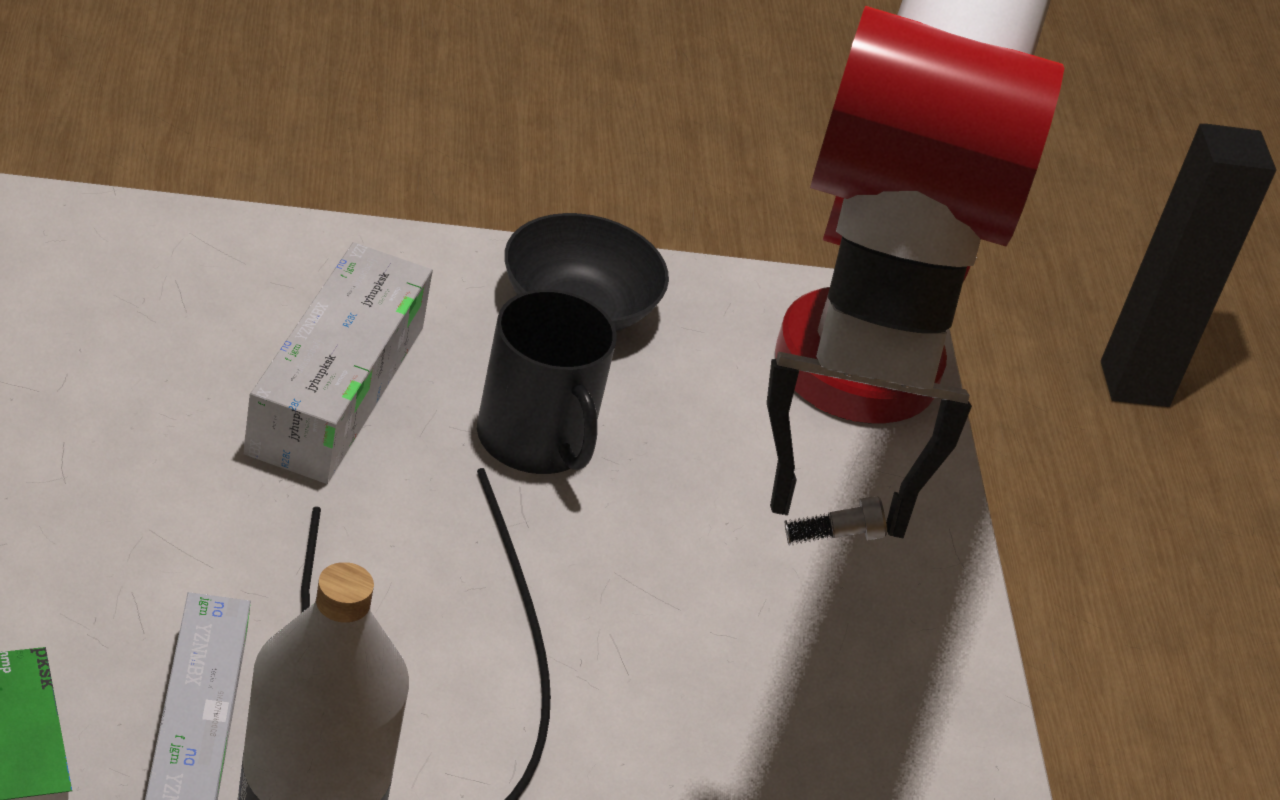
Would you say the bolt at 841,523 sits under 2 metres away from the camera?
yes
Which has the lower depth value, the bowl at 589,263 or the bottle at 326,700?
the bottle
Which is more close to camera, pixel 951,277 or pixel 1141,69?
pixel 951,277
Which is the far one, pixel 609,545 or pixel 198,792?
pixel 609,545
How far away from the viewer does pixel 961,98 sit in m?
approximately 1.32 metres
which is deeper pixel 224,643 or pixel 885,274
pixel 224,643
